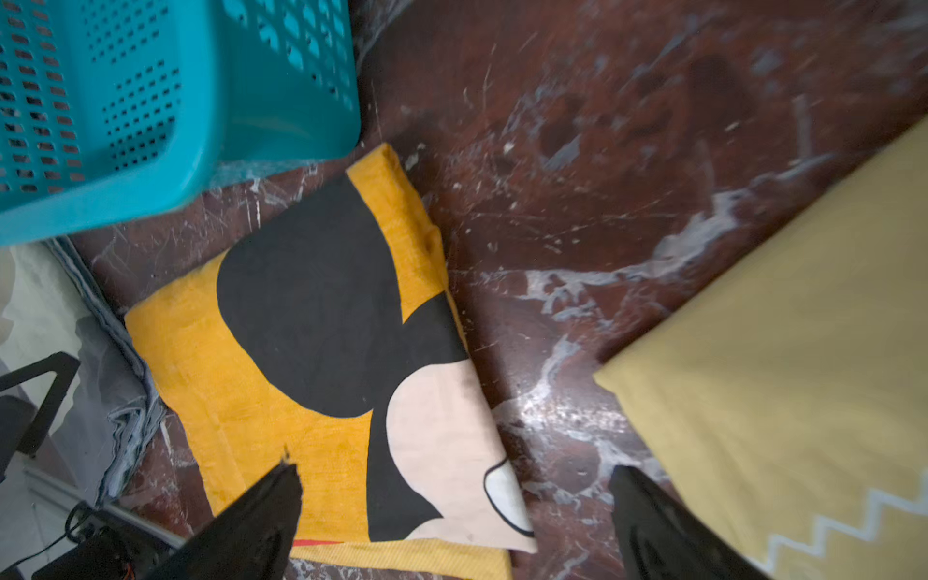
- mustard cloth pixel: [778, 376]
